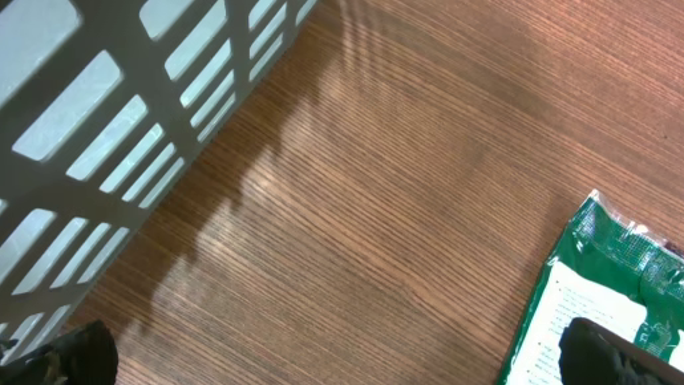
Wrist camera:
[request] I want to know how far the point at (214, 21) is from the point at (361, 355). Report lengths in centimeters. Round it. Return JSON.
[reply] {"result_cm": 17}
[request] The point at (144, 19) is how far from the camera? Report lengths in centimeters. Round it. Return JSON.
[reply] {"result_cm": 10}
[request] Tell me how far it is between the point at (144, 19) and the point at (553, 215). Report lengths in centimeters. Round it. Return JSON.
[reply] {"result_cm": 23}
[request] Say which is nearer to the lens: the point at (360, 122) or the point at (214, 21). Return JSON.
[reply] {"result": "point at (214, 21)"}
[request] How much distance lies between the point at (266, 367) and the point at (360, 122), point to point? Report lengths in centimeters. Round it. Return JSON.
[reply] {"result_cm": 14}
